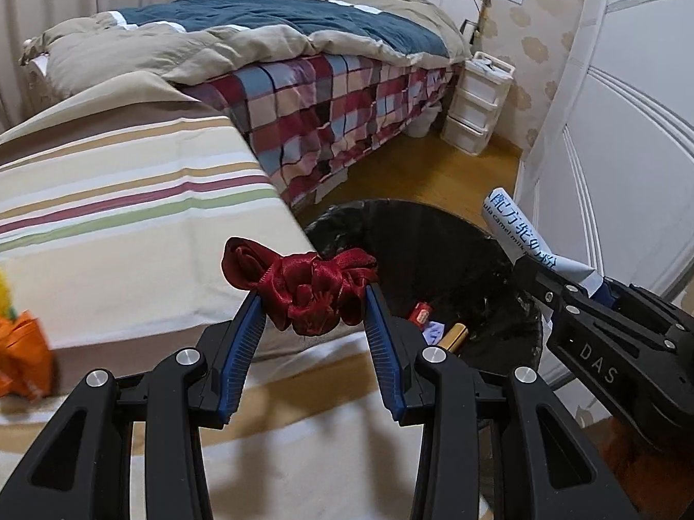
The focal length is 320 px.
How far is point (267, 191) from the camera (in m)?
0.241
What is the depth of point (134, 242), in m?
0.191
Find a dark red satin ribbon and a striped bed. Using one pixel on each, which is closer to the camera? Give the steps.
Dark red satin ribbon: at (309, 285), depth ≈ 11.5 cm
Striped bed: at (78, 203), depth ≈ 21.0 cm
Depths: 11.5 < 21.0
Closer: dark red satin ribbon
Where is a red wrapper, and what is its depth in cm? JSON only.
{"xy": [423, 313], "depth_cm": 36.7}
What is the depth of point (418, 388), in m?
0.068
